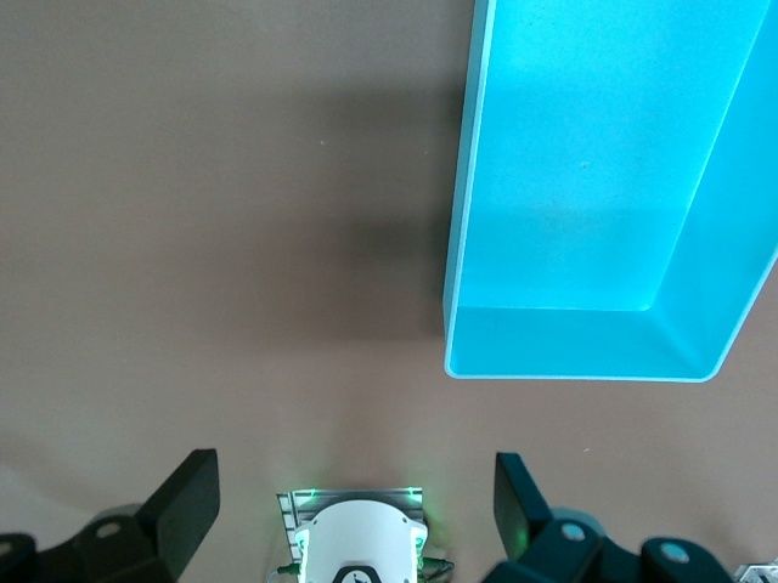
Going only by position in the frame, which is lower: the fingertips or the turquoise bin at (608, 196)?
The fingertips.
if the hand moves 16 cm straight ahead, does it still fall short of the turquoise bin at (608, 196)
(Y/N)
Y.
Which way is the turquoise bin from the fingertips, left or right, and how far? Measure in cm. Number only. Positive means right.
21.0
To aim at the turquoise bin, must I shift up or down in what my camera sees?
up
